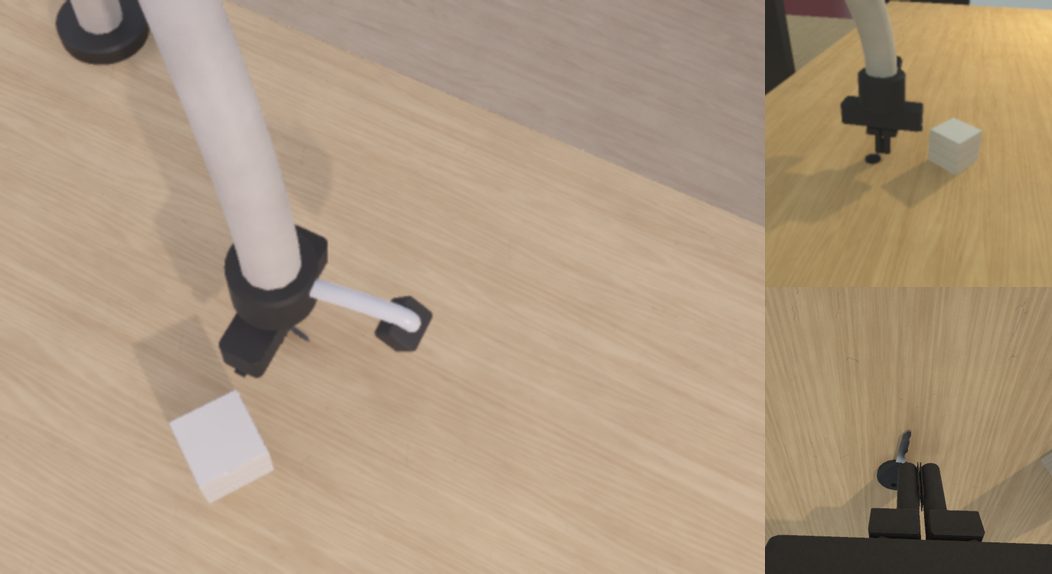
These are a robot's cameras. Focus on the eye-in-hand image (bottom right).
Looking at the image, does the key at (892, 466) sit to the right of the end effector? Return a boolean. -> false
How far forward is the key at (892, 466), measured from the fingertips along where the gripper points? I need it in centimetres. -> 0.6
